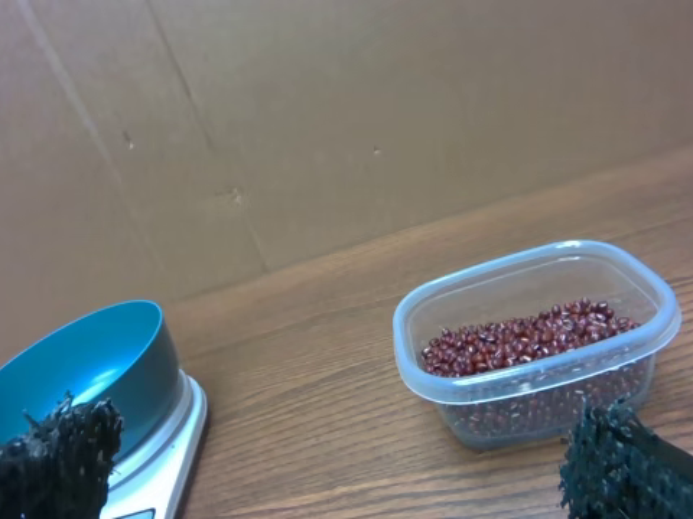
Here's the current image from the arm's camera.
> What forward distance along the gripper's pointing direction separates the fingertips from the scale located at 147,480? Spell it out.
Seventeen centimetres.
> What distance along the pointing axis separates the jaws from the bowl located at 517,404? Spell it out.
Thirteen centimetres.
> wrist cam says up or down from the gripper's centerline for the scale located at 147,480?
Down.
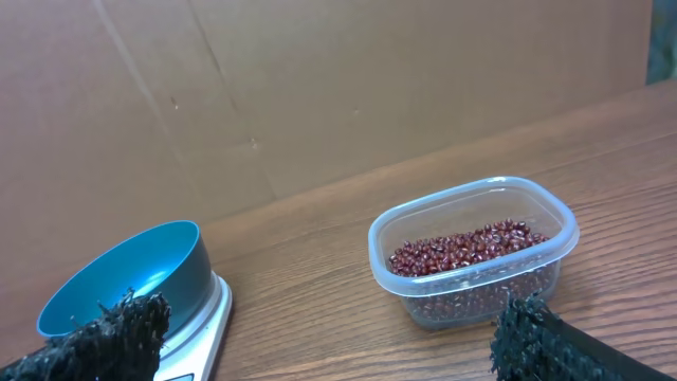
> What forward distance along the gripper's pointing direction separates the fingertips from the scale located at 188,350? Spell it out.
Seventeen centimetres.
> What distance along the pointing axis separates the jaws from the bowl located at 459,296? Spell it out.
Thirteen centimetres.
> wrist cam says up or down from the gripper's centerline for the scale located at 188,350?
Down.
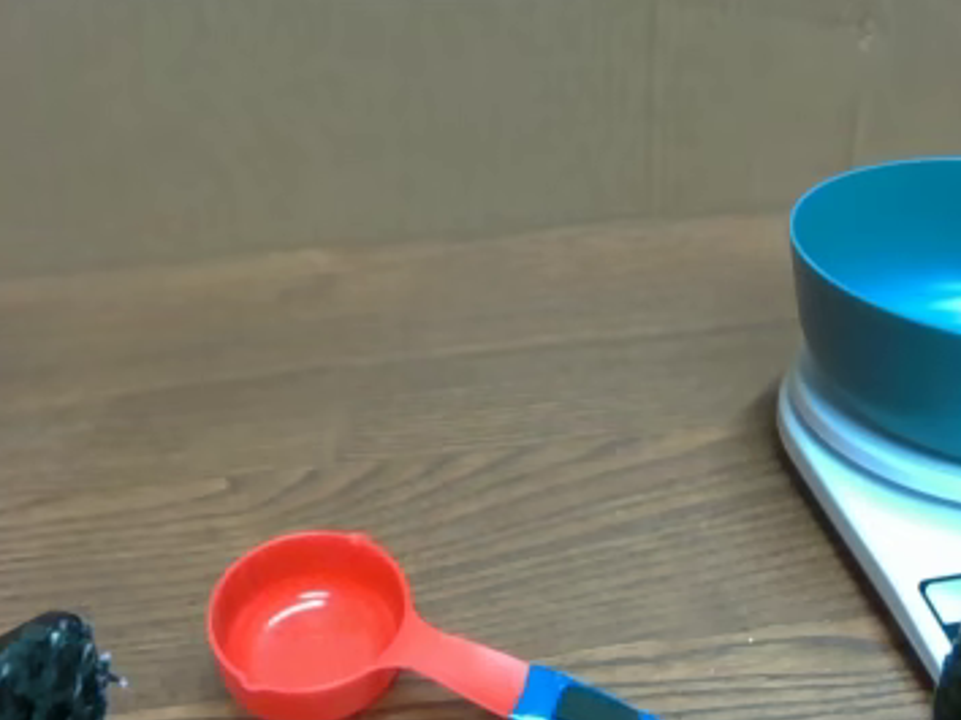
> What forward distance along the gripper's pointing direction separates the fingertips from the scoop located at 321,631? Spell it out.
Sixteen centimetres.
